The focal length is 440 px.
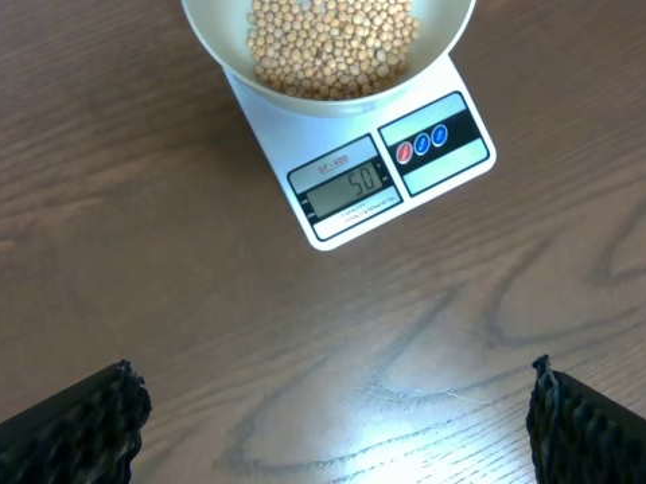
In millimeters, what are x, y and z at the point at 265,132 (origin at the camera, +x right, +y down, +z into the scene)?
(-40, -78, 314)

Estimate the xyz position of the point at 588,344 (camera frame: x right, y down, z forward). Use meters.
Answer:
(0.197, 0.076, 0.313)

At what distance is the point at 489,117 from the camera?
13.08 inches

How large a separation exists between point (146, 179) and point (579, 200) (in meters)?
0.330

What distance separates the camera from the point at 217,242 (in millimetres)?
329

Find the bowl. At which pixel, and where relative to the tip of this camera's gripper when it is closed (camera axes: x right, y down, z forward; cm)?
[221, 50], offset (-6.2, -14.5, 16.0)

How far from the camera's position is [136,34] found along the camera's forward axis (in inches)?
13.65

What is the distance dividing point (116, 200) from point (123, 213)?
0.011 m

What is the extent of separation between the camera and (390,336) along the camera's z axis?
31.8 cm

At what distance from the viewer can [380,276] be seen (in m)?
0.323

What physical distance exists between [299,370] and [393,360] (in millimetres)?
69

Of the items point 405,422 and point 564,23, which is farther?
point 564,23

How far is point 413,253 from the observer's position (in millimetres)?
324

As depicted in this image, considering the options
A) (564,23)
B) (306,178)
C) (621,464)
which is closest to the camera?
(621,464)

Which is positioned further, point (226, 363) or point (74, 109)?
point (74, 109)

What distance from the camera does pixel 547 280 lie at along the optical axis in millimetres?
319

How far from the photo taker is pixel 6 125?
0.343 m

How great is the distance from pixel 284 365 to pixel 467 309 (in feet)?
0.460
